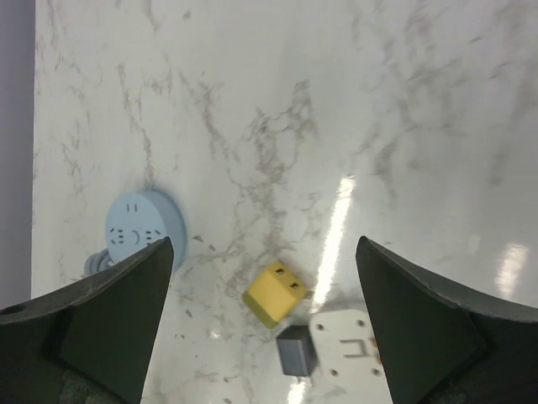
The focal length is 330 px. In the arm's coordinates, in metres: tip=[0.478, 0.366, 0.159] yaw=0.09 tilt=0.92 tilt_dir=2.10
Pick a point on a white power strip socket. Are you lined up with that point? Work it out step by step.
White power strip socket: at (342, 334)
Where the gripper would land if lowered straight down: (347, 218)
Error right in the image ≈ 0.000 m
Error up in the image ≈ -0.094 m
Image right, in the arm's axes = (cos(yaw), sin(yaw)) = (cos(0.09), sin(0.09)) = (0.996, 0.090)
Image up, in the arm's axes = (-sin(yaw), cos(yaw)) = (-0.090, 0.996)
Move = error right × image right + error up × image up = 0.000 × (0.996, 0.090) + (-0.094) × (-0.090, 0.996) = (0.008, -0.094) m
New position = tip + move = (0.478, 0.366) + (0.008, -0.094) = (0.486, 0.272) m
Length of the move = √(0.008² + (-0.094)²) = 0.094 m
Lined up (within 0.02 m)? 0.094 ≥ 0.02, so no
